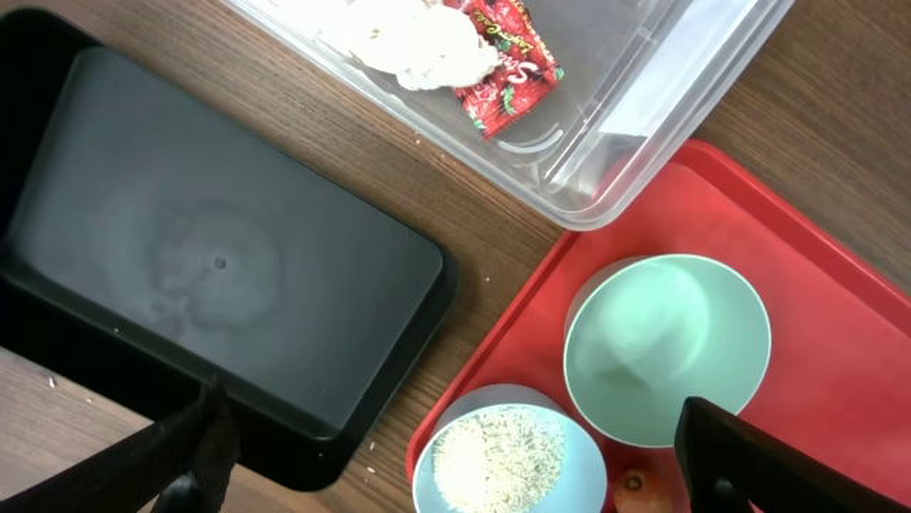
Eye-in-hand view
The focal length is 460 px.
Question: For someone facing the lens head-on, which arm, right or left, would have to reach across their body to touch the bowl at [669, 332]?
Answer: right

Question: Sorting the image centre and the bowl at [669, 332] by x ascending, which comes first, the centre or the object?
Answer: the centre

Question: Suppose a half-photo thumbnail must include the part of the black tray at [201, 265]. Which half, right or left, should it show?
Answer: left

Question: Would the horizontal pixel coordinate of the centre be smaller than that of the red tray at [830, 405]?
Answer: yes

